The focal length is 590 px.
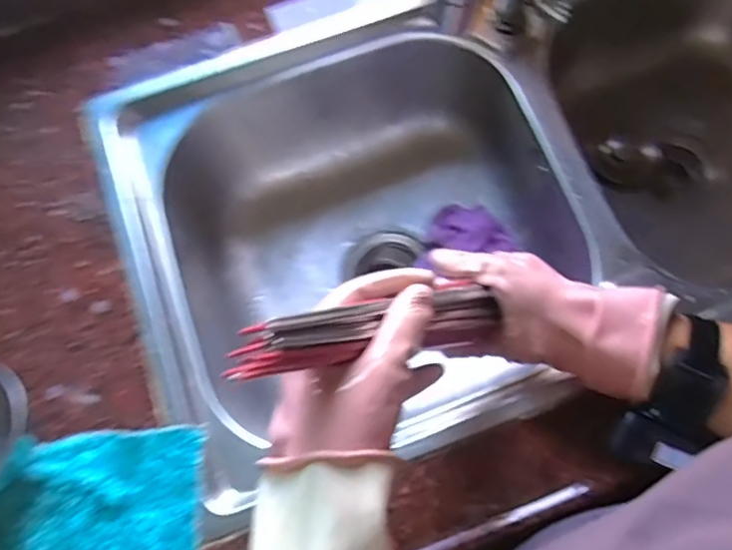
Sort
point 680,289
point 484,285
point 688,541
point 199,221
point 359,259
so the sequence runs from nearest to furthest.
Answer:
point 688,541 < point 484,285 < point 680,289 < point 199,221 < point 359,259

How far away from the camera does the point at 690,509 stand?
0.22 m

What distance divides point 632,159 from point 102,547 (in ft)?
2.00

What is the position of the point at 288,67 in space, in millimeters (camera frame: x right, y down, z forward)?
(-67, -187, 545)

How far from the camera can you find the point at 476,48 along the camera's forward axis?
1.837ft

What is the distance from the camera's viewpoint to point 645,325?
0.36m

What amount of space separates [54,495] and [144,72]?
363 mm

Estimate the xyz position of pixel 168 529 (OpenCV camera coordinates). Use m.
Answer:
(-0.141, 0.185, 0.445)

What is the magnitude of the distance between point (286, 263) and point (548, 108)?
32.7 cm

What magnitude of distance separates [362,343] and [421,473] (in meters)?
0.19

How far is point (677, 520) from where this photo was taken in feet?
0.71

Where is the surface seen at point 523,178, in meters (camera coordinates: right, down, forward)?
(0.171, -0.104, 0.619)

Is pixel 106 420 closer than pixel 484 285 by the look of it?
No

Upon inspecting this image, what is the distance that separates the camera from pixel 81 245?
0.53 meters

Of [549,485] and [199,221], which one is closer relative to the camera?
[549,485]

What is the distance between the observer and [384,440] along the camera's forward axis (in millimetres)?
276

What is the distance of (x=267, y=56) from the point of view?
1.773ft

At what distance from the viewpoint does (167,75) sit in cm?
56.1

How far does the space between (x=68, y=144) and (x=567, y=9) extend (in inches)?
17.81

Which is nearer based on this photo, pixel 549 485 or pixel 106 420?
pixel 549 485

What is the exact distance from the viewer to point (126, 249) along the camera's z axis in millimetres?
517

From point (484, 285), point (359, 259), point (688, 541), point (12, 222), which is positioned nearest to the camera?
point (688, 541)

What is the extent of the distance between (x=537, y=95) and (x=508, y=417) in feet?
0.97
